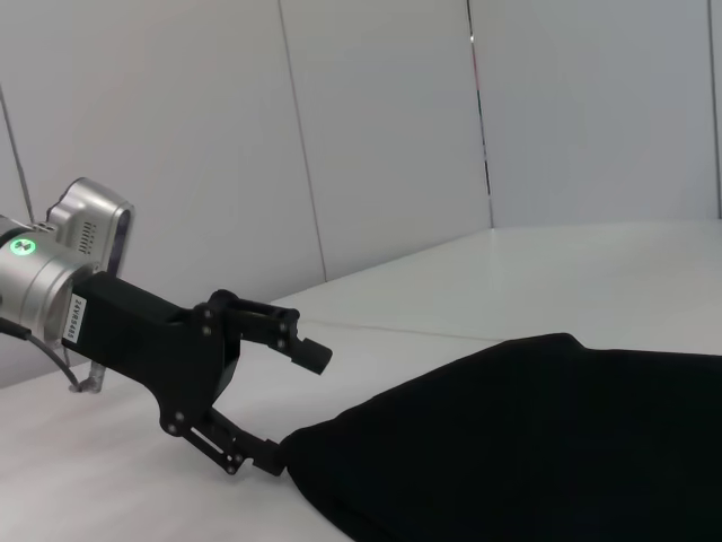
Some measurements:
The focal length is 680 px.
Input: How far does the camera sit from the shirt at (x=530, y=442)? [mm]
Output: Close to 404 mm.
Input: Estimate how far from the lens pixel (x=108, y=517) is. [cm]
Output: It's 39.3 cm away.
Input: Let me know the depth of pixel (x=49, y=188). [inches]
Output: Approximately 31.8 in.
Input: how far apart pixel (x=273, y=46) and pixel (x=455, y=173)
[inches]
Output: I get 16.5 in.
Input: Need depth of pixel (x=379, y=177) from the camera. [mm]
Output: Roughly 1136 mm.
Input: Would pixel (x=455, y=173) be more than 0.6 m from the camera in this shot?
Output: Yes
